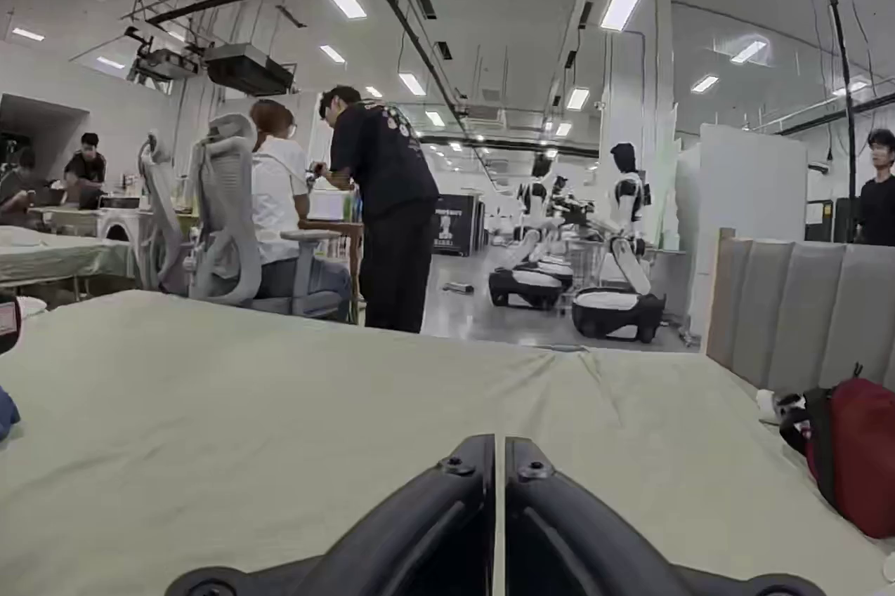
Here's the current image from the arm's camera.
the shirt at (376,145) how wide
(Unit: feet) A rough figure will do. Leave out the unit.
1
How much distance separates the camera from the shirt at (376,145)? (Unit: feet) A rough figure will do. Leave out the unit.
5
